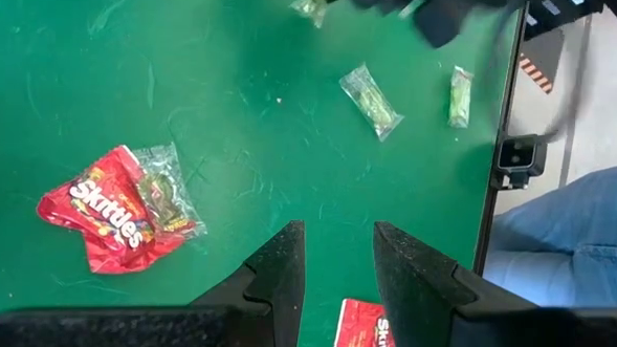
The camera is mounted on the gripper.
Query: Let me know the depth of the spot at 535,45.
Result: Approximately 2045 millimeters.
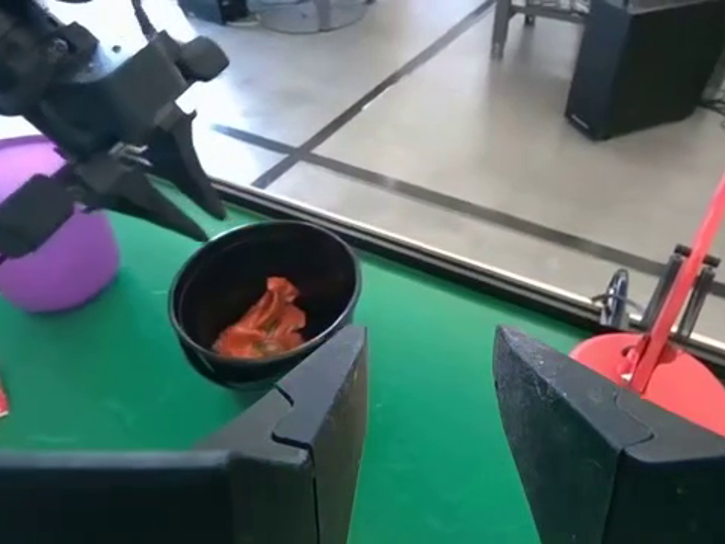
Query: Let me know the depth of the spot at 126,180.
Result: Approximately 313 millimeters.
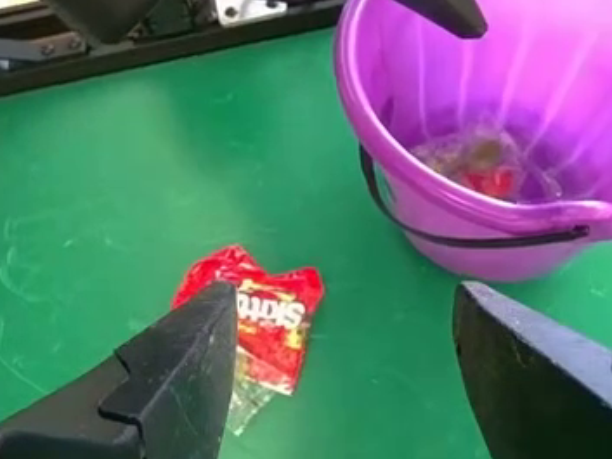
Query: Let me know the depth of the spot at 149,135.
Result: Approximately 390 millimeters.
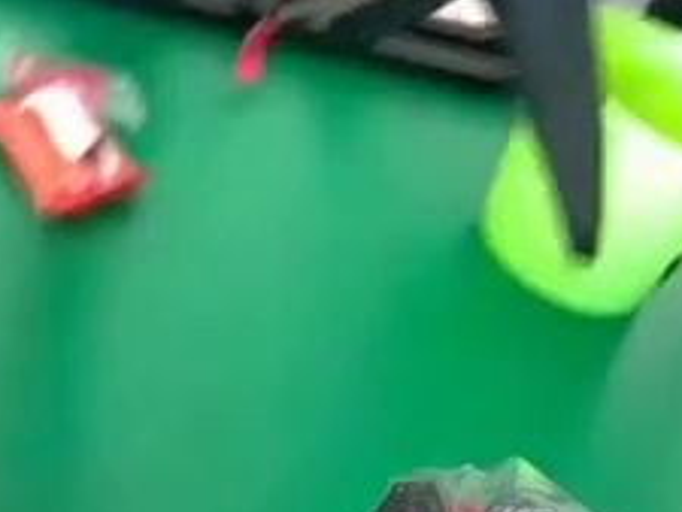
Query: Let me know the depth of the spot at 274,313.
Result: Approximately 450 millimeters.
